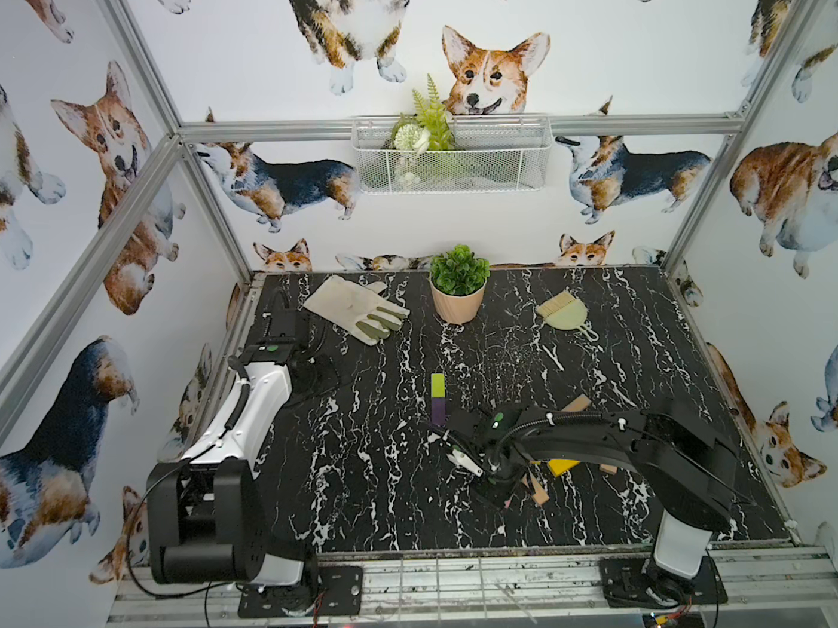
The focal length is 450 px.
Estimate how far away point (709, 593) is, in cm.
74.4
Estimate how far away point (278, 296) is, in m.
1.197
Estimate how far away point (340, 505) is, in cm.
84.3
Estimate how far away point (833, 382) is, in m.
0.772
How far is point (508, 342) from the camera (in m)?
1.090
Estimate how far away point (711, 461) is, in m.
0.496
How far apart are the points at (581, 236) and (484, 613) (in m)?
0.901
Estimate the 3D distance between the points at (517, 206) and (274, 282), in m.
0.697
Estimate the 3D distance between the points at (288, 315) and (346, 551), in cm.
43.6
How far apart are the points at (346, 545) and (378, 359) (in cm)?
39.8
